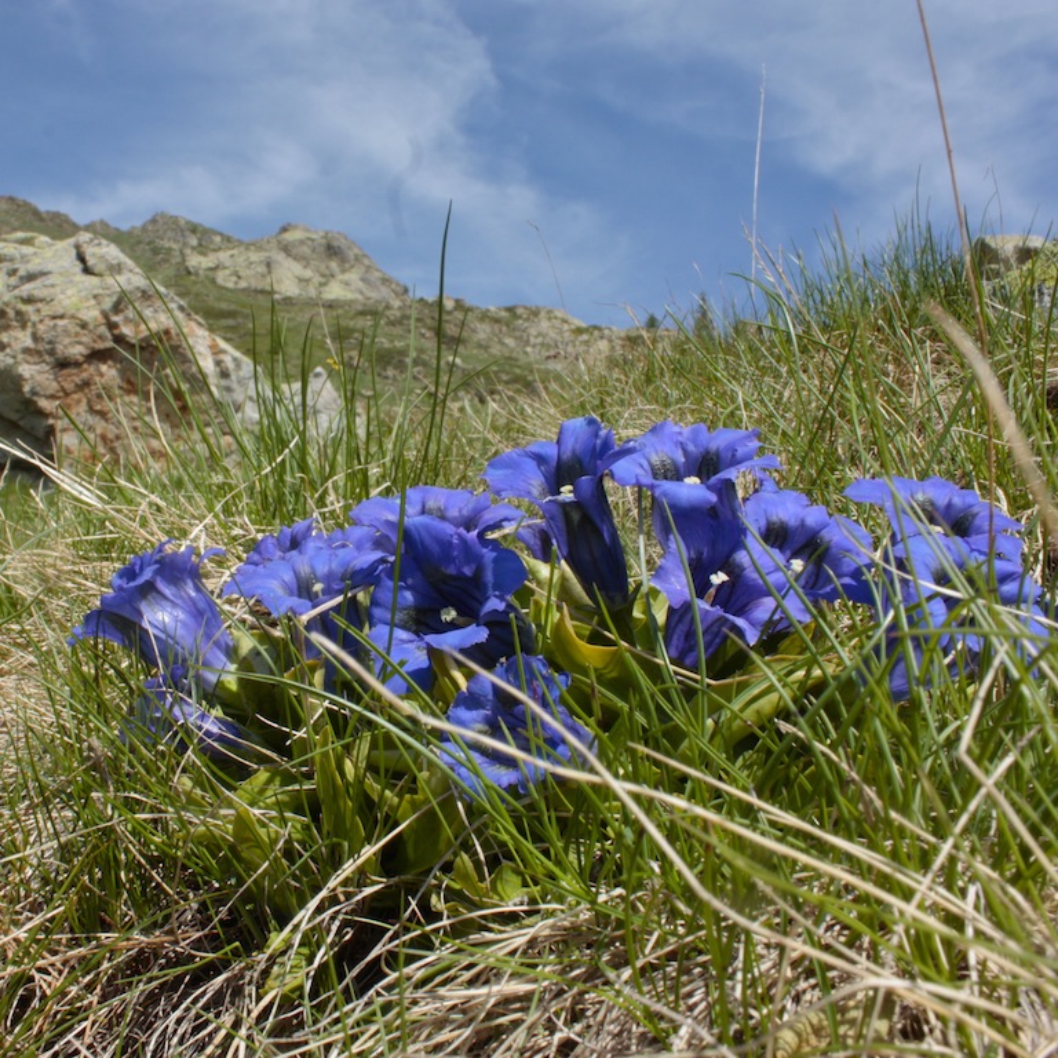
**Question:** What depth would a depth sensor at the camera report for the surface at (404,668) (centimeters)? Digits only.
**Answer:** 39.4

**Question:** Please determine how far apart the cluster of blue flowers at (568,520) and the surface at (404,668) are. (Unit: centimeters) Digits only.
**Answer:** 6.1

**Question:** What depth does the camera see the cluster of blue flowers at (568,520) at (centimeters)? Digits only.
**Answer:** 42.1

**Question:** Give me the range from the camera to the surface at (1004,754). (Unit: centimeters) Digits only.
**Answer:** 35.7

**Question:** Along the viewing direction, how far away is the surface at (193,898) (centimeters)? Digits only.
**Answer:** 40.9

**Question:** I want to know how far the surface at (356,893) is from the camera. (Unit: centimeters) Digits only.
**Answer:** 39.9

